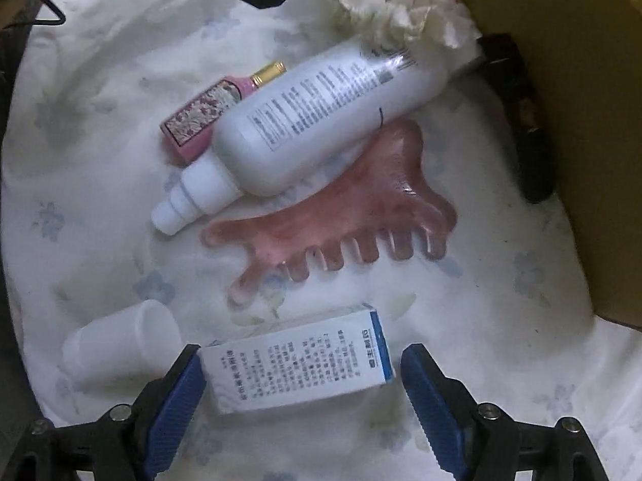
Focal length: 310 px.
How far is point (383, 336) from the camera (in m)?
0.099
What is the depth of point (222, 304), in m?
0.112
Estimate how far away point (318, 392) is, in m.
0.097
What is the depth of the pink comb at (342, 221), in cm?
10.9
